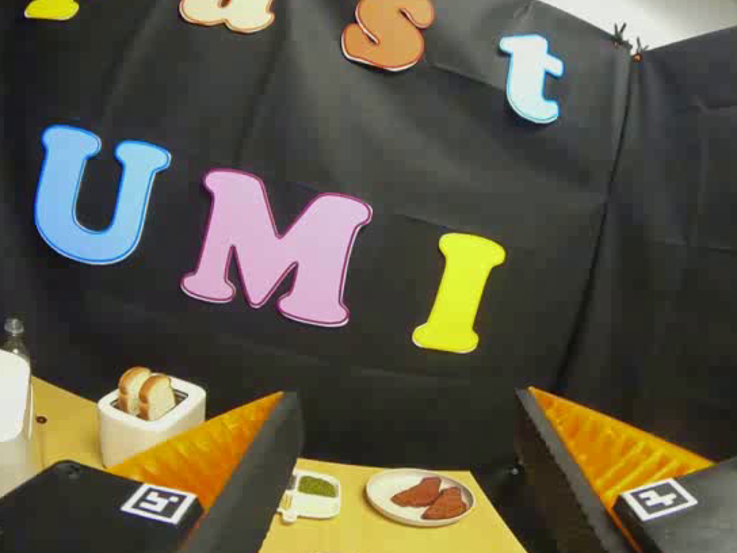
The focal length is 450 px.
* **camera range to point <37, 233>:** 77.8 centimetres
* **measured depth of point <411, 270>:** 93.1 centimetres
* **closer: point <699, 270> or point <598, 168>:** point <699, 270>
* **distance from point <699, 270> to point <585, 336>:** 34.6 centimetres
